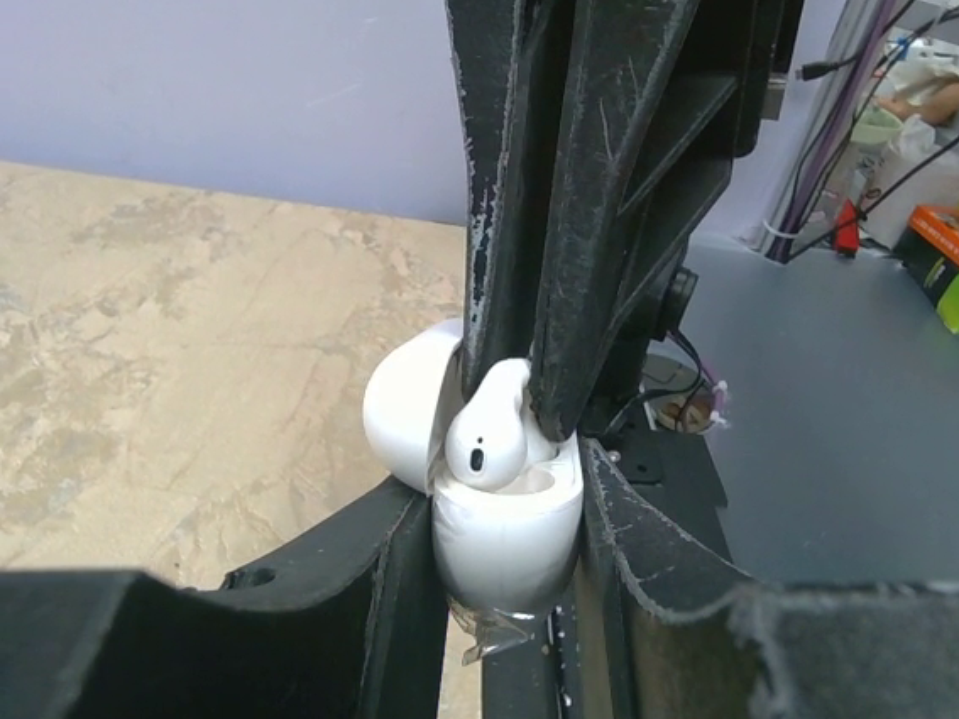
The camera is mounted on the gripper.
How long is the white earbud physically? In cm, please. around 1.9 centimeters
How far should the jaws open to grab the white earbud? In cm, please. around 1.1 centimeters
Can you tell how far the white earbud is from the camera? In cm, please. around 10.3 centimeters
